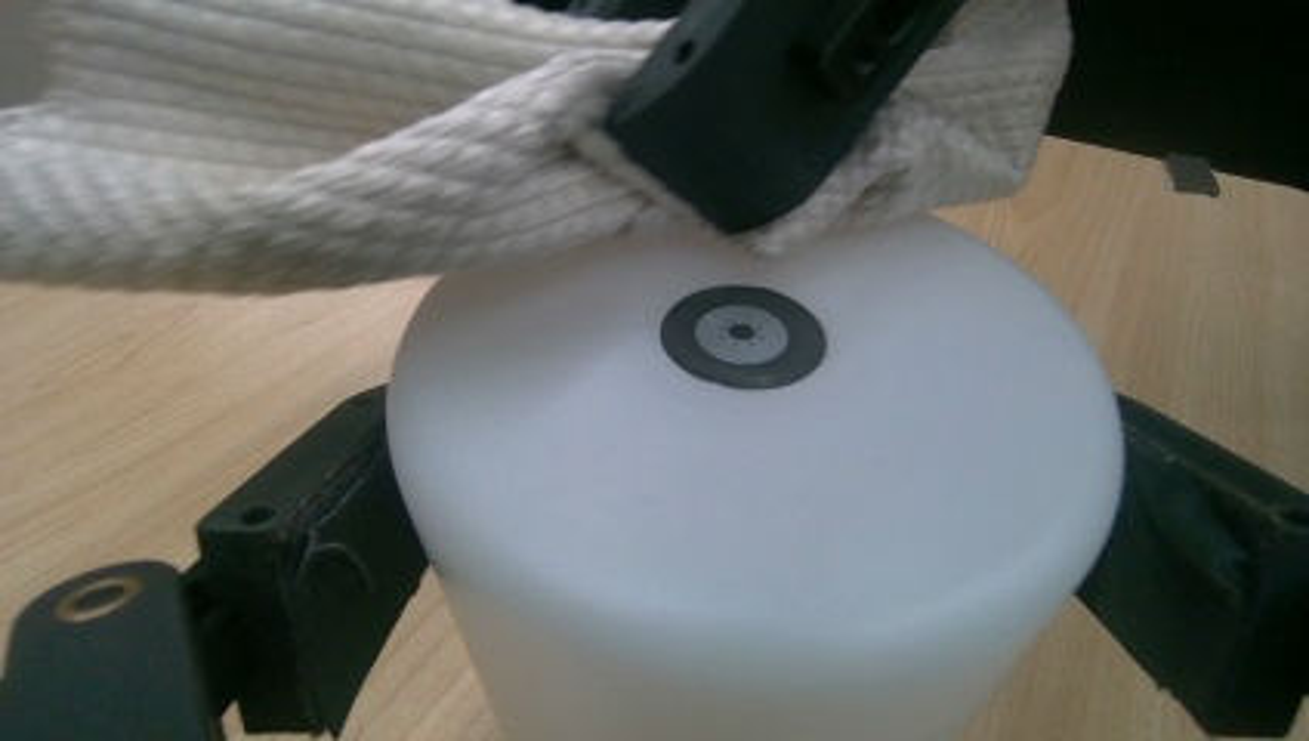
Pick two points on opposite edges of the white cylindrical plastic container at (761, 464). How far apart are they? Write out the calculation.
Actual size ≈ 6.4 cm
Edge pixels: (399, 480), (1119, 480)
Apparent size = 1119 - 399 = 720 px
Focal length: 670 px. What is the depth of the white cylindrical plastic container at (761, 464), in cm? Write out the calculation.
Depth = focal length · actual size / apparent size = 670 · 6.4 / 720 = 6.0 cm
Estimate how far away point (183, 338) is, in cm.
26.5
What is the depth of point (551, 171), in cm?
7.2
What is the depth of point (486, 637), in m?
0.06
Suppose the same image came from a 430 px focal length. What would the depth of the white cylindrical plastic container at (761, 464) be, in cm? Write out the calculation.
Depth = focal length · actual size / apparent size = 430 · 6.4 / 720 = 3.8 cm
